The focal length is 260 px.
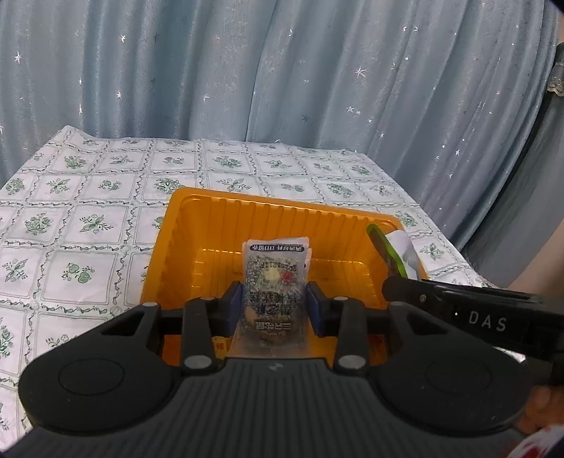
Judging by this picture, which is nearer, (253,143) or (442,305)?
(442,305)

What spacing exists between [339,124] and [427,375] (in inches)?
26.02

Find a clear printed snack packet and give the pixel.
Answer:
(275, 282)

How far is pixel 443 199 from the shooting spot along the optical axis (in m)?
1.06

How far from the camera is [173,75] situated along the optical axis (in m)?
0.49

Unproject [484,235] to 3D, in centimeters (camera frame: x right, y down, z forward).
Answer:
(104.0, 6.4, 99.3)

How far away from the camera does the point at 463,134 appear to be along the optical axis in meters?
0.84

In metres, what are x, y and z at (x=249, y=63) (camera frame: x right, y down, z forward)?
(-0.052, -0.326, 0.466)

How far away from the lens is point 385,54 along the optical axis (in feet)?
1.65

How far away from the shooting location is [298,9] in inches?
15.94

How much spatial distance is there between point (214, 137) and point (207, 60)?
17.4 centimetres

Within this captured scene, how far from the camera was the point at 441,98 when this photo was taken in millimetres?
649

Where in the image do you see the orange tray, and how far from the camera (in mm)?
(183, 240), 247 mm

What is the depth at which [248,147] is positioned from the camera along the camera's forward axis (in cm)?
54.5

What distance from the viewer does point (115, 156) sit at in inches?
16.20

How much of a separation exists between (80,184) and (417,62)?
0.88 m

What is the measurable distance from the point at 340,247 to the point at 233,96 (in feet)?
1.27

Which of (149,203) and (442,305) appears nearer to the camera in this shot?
(442,305)

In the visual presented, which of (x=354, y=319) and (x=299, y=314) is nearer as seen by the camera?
(x=354, y=319)
